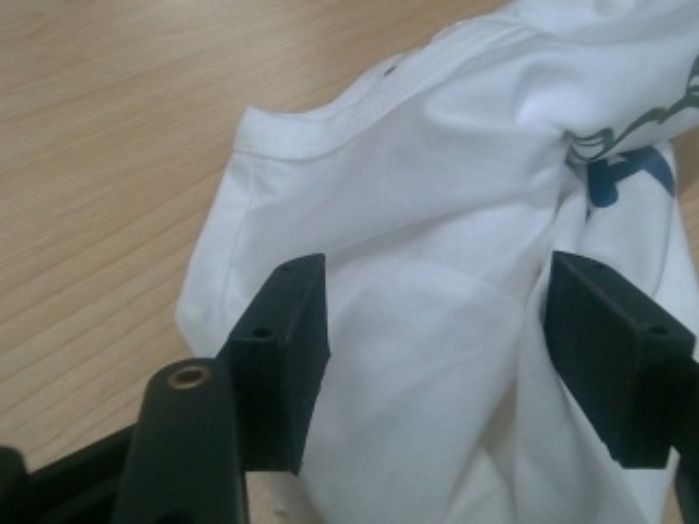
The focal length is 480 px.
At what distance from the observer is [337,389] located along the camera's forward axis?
12.4cm

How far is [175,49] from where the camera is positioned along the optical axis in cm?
23.9

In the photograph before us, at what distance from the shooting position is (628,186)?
0.169 metres

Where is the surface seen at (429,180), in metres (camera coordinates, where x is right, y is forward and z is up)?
(0.024, 0.142, 0.025)

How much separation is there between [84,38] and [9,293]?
0.144m

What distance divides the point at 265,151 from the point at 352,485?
13.1 cm

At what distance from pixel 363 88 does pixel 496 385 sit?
14.8cm

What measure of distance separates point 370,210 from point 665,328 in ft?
0.325

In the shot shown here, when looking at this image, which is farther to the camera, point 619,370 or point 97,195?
point 97,195

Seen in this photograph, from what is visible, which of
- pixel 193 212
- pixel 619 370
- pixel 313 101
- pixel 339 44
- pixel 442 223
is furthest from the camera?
pixel 339 44

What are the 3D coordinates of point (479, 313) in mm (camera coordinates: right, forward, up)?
(36, 127, -14)

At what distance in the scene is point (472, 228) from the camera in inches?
5.42

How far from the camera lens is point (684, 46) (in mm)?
149

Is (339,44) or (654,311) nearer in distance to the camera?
(654,311)

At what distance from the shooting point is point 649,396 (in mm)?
68

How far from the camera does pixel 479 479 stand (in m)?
0.114

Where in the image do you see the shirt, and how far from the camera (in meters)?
(451, 164), 0.138 meters

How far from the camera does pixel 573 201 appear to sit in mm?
158
